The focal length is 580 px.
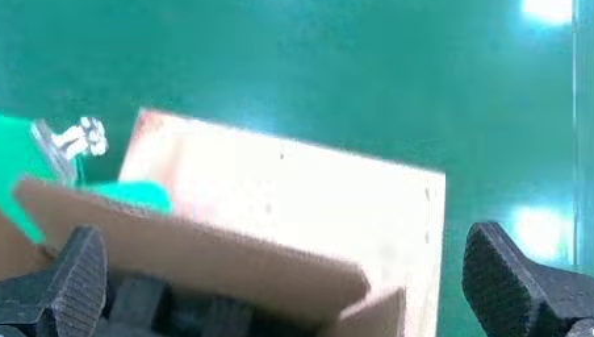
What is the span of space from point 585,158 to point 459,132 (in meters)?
0.132

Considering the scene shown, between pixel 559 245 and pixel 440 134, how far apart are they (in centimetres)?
15.5

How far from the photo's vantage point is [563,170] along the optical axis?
59.8cm

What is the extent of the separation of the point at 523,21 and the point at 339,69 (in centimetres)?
21.3

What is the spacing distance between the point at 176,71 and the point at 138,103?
0.050m

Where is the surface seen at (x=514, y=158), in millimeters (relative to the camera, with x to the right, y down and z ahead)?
(216, -9, 594)

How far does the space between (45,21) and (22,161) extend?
5.98 inches

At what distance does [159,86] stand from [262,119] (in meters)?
0.106

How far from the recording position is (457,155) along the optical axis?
586 millimetres

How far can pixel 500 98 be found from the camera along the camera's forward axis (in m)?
0.613

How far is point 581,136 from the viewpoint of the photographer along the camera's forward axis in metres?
0.613

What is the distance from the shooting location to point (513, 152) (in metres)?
0.596

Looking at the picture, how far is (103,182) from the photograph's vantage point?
51.9cm

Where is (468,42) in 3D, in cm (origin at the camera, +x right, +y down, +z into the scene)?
(17.8, -13.1, 62.8)

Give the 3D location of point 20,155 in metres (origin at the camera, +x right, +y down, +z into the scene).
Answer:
(-0.254, -0.012, 0.507)

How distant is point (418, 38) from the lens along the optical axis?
621 millimetres

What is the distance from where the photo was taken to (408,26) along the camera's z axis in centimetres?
62.4

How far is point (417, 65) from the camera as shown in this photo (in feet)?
2.005
